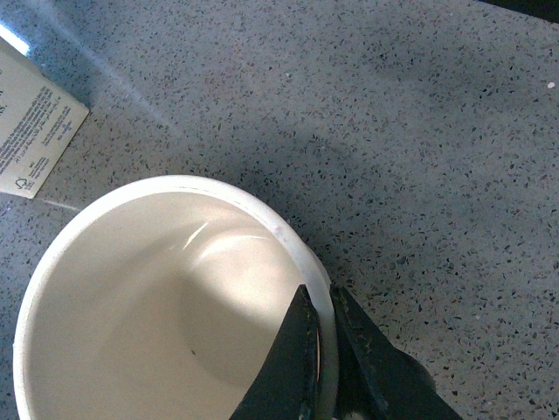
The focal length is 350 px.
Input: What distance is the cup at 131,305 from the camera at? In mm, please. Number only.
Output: 143
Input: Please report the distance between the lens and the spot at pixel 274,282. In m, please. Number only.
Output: 0.162
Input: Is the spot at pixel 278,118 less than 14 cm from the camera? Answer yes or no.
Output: no
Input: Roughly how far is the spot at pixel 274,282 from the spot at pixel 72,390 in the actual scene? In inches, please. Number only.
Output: 3.4
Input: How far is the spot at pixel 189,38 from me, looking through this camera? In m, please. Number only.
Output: 0.238
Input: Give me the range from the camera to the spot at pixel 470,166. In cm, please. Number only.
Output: 18.4
